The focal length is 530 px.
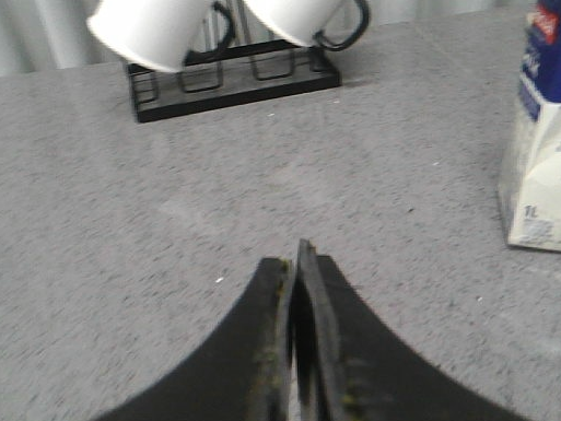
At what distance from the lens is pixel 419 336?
1.056 ft

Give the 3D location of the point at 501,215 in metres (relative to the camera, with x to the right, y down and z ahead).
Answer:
(0.163, 0.004, 0.395)

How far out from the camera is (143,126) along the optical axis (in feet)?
1.781

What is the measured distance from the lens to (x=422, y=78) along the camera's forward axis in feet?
1.911

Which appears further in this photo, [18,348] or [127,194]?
[127,194]

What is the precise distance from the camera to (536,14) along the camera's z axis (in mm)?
312

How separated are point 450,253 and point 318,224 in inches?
3.79

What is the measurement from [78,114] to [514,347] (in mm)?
473

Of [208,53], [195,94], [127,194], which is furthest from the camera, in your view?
[195,94]

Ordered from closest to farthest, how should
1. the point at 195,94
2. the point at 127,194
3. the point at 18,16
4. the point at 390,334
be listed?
the point at 390,334, the point at 127,194, the point at 195,94, the point at 18,16

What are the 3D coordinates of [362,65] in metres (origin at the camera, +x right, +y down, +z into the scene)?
(0.097, -0.172, 0.622)

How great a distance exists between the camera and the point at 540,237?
354 mm

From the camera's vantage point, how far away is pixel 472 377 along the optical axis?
29.8 cm

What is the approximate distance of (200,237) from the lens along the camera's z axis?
40.4 cm

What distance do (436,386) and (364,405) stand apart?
1.1 centimetres

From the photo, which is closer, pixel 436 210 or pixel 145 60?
pixel 436 210

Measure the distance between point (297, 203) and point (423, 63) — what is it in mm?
289

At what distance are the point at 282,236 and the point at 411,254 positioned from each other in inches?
3.67

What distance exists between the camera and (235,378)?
0.071 metres

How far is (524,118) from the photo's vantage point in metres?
0.332

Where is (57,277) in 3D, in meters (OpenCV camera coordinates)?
(-0.155, 0.046, 0.384)

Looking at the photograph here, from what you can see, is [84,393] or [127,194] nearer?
[84,393]

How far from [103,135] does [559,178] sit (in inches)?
16.11
